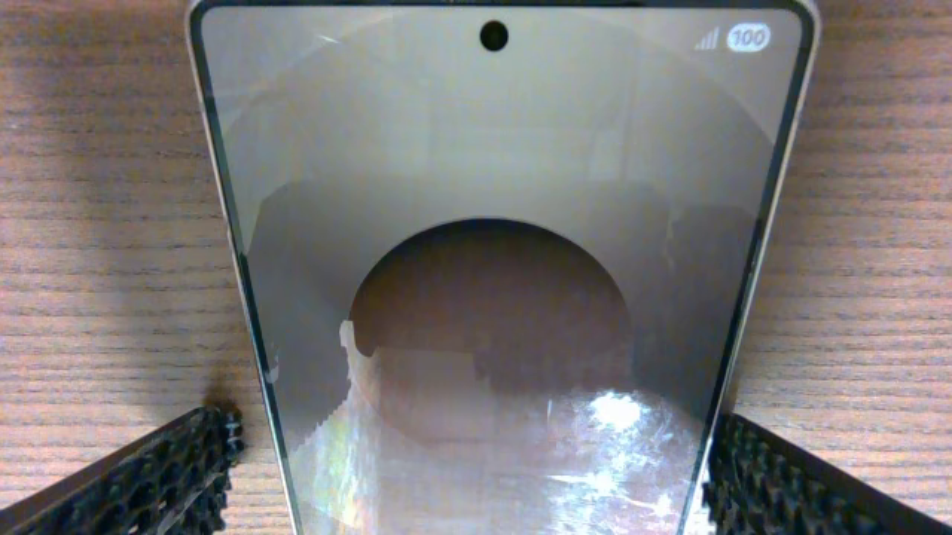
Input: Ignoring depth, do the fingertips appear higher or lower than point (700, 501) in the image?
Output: higher
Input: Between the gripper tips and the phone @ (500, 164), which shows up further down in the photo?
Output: the gripper tips
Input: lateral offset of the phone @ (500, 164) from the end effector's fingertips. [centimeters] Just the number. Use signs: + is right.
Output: +0.4
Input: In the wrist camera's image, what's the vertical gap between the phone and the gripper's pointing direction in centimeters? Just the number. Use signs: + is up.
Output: +5.5
